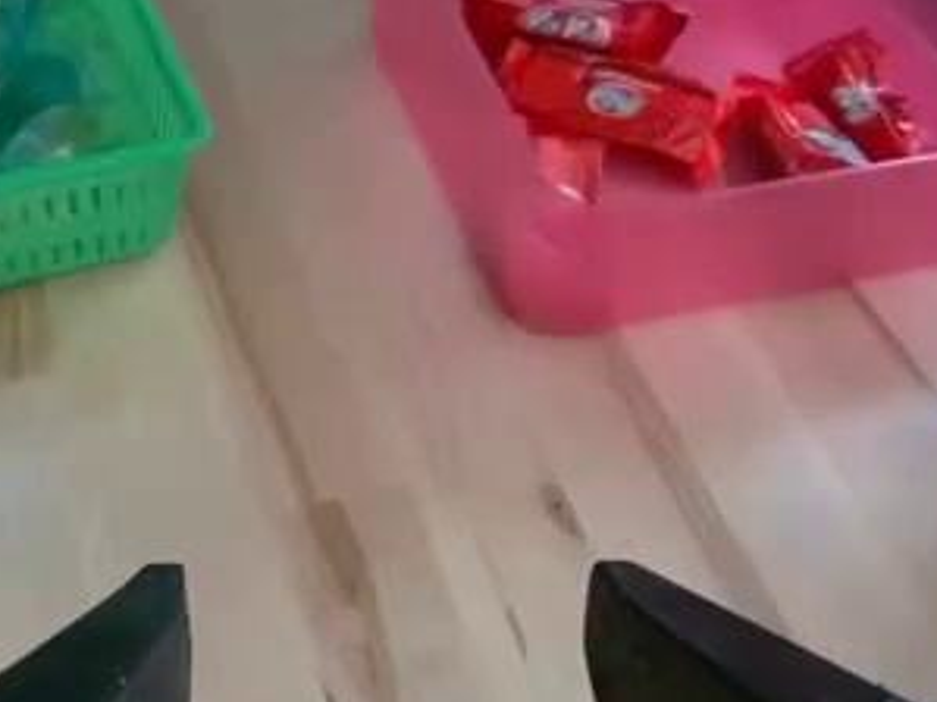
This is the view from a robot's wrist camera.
Operator: Compute the depth of the red-wrapped candy bar seen at (643, 108) in camera coordinates. Use centimeters. Round it. Reply in plain English.
Robot: About 37cm from the camera.
Operator: Check the length of the red-wrapped candy bar seen at (643, 108). Use centimeters. Round it. Reply in plain English.
Robot: Best guess, 8cm.
Operator: Quick check: how far is the red candy seen at (838, 73) from the red-wrapped candy bar seen at (643, 108) (centimeters)? Round it. Reply in plain English.
Robot: Around 8cm, point to point.
